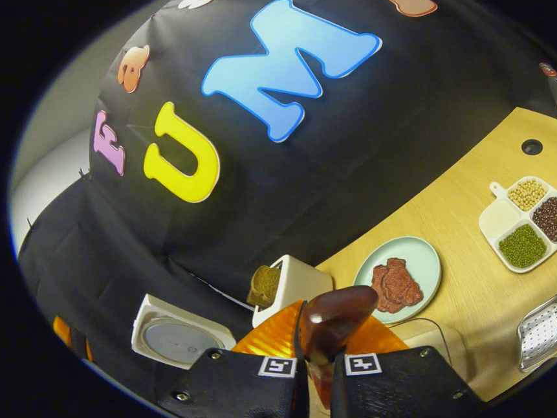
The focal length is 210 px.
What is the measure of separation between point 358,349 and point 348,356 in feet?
0.046

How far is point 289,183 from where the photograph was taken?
484 millimetres

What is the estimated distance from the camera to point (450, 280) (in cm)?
23.4

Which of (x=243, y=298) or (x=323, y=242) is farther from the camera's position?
(x=243, y=298)

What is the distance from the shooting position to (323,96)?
33.6 cm

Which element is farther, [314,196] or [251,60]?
[314,196]

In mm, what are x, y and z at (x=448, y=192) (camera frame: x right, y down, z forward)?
(362, -44, 334)

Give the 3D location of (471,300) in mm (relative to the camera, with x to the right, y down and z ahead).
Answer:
(278, 159, 175)

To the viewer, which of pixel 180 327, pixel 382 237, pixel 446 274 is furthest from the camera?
pixel 382 237

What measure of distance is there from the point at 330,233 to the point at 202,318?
0.404 metres

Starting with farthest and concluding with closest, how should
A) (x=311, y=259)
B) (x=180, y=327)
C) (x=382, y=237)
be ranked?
(x=311, y=259)
(x=382, y=237)
(x=180, y=327)

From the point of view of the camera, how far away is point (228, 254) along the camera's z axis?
0.704 meters

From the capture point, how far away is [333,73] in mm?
297

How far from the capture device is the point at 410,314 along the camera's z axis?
241 millimetres

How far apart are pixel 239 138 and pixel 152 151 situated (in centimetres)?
33.0

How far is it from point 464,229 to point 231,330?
37.25 inches

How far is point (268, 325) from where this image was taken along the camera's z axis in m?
0.102

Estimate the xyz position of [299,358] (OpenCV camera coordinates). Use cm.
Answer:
(0.5, 7.5, 6.9)

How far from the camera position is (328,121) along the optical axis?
367 millimetres

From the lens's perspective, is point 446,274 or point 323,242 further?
point 323,242

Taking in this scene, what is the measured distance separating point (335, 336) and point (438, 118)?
45.0 centimetres

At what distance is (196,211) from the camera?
625mm

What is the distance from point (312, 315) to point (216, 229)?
2.021ft
